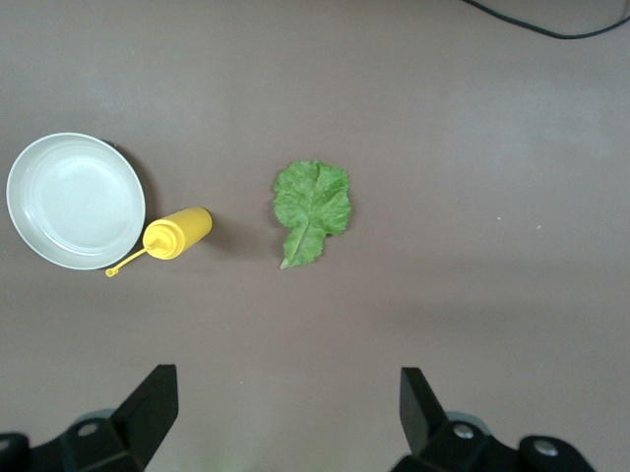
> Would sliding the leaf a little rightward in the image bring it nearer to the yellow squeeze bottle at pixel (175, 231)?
no
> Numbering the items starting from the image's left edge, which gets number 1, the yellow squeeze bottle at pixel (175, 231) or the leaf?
the yellow squeeze bottle
